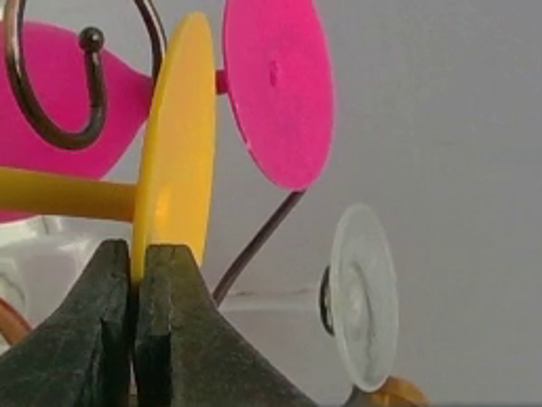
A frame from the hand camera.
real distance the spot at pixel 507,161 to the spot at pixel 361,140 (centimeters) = 9.6
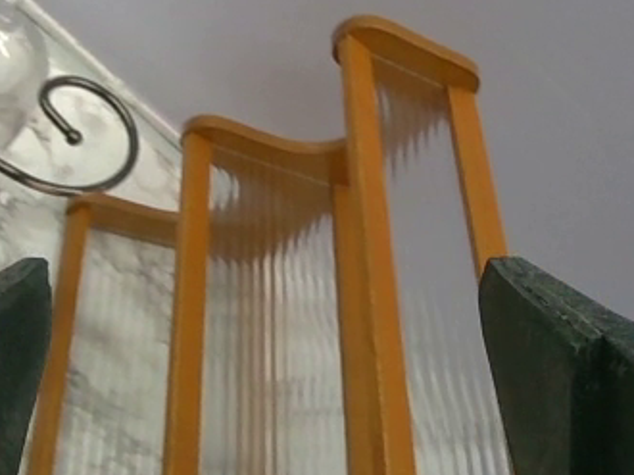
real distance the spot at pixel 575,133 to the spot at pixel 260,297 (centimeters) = 28.5
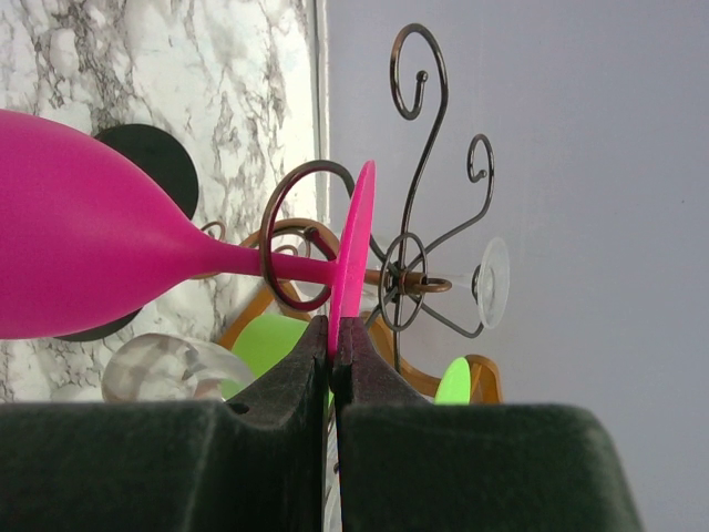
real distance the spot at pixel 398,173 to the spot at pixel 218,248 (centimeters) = 52.8
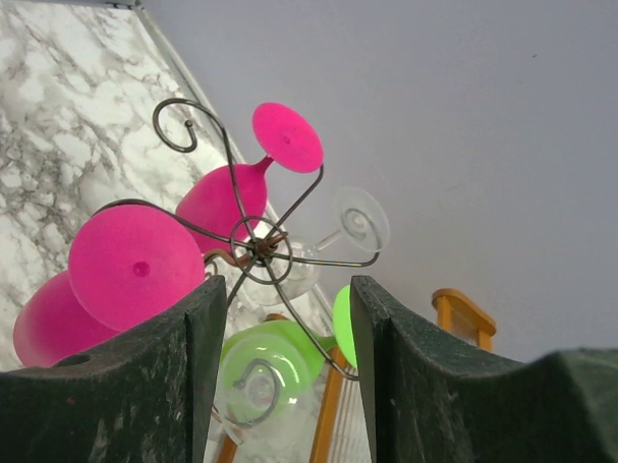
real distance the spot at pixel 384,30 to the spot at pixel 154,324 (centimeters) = 57.6
